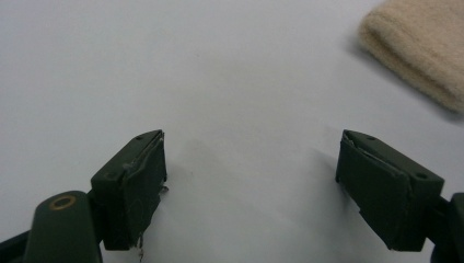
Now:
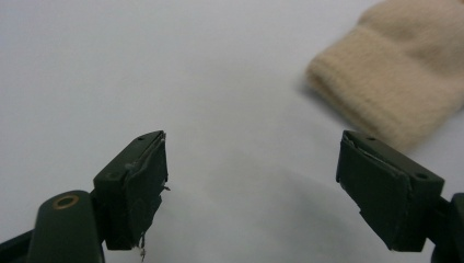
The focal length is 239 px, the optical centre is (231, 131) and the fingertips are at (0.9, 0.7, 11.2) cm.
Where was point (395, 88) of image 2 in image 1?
out of view
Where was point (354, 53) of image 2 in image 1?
[416, 5]
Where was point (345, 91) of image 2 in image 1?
[408, 45]
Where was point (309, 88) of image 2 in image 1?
[361, 46]
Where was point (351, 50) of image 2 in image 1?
[414, 3]
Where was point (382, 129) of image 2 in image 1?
[452, 86]
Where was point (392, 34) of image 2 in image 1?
out of view
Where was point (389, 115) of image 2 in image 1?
[460, 70]
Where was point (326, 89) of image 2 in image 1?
[383, 45]
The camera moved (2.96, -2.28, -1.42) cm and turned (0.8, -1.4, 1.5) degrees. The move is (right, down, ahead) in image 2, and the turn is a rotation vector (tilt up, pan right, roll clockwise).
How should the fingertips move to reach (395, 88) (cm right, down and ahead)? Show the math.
Match in image 1: out of view, so can't triangulate
Depth by eye ~ 13.6 cm
Right of the camera = (x - centre x) * depth / focal length = (395 - 231) * 13.6 / 239 = 9.3 cm
Down from the camera = (y - centre y) * depth / focal length = (88 - 131) * 13.6 / 239 = -2.4 cm
Offset = (right, down, depth) - fingertips = (9.3, -2.4, 13.6) - (0.9, 0.7, 11.2) = (8.4, -3.1, 2.4) cm
Is that point where the fingertips would close? no
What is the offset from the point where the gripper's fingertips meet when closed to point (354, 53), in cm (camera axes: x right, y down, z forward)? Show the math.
Match in image 1: (416, 5)
Lens distortion: small
Without the rotation = (416, 5) rotated by (-0.8, 1.4, -1.5) degrees = (421, 2)
Shift in x = 421 - 354 = 67 px
Pixels from centre = 421 - 231 = 190 px
Depth = (focal length * move right - pixels from centre * move ahead) / shift = (239 * 2.96 - 190 * (-1.42)) / 67 = (707.44 - (-269.8)) / 67 = 977.24 / 67 = 14.6 cm
Right of the camera = (x - centre x) * depth / focal length = (354 - 231) * 14.6 / 239 = 7.5 cm
Down from the camera = (y - centre y) * depth / focal length = (53 - 131) * 14.6 / 239 = -4.8 cm
Offset = (right, down, depth) - fingertips = (7.5, -4.8, 14.6) - (0.9, 0.7, 11.2) = (6.6, -5.5, 3.4) cm
Is that point where the fingertips would close? no
